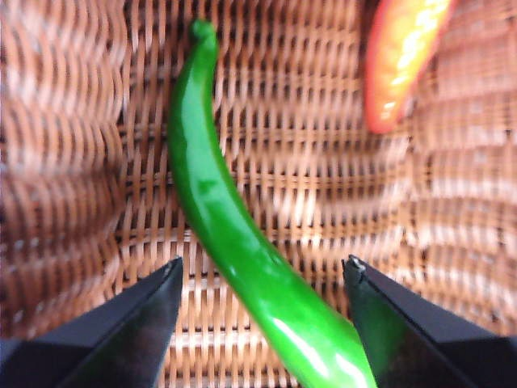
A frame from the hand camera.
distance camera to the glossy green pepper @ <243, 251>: 13.2 cm
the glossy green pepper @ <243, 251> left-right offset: left 0.7 cm
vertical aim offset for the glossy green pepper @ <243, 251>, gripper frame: up 0.6 cm
